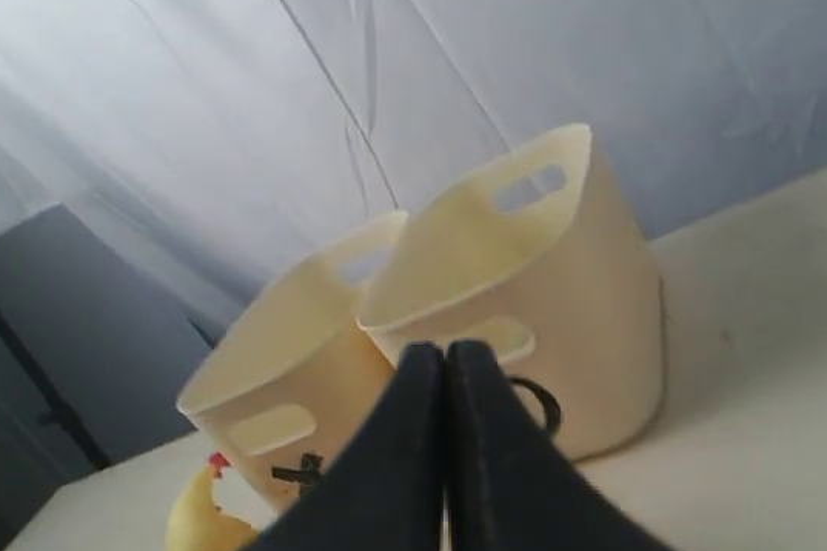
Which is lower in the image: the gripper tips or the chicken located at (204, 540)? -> the chicken located at (204, 540)
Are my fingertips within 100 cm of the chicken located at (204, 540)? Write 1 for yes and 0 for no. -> 1
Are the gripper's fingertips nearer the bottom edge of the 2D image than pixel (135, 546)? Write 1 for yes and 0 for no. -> 0
